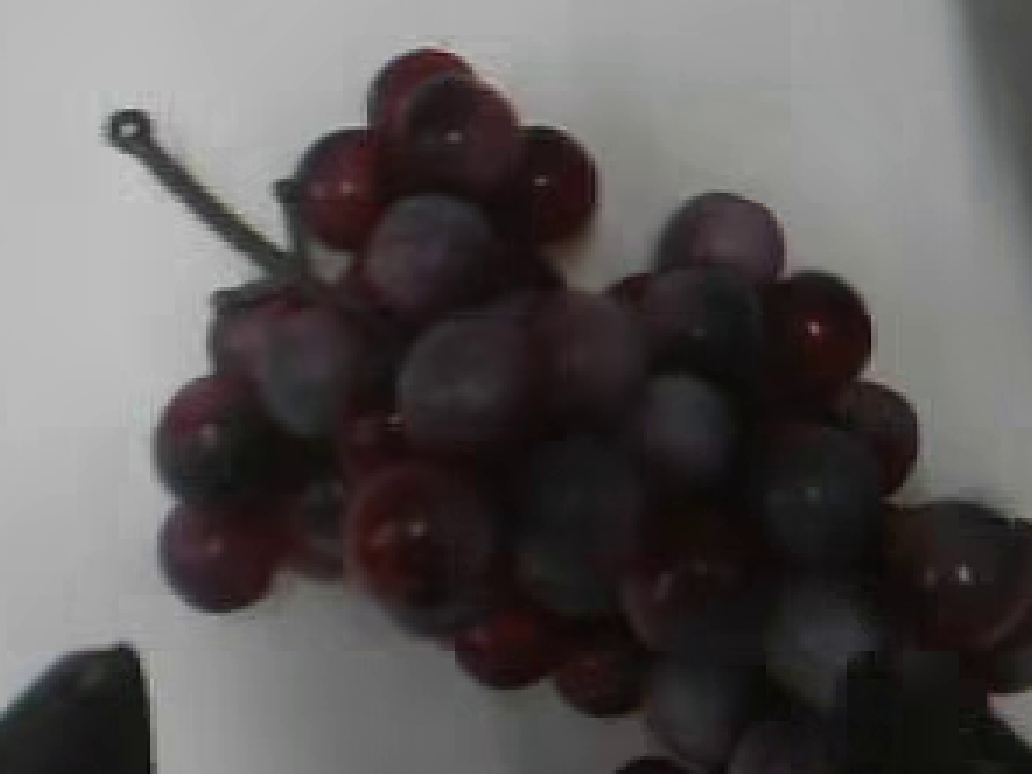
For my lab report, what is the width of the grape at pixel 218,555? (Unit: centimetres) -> The physical width of the grape at pixel 218,555 comes out to 1.6 cm.
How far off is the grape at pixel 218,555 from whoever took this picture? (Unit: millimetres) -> The distance from the camera to the grape at pixel 218,555 is 222 mm.
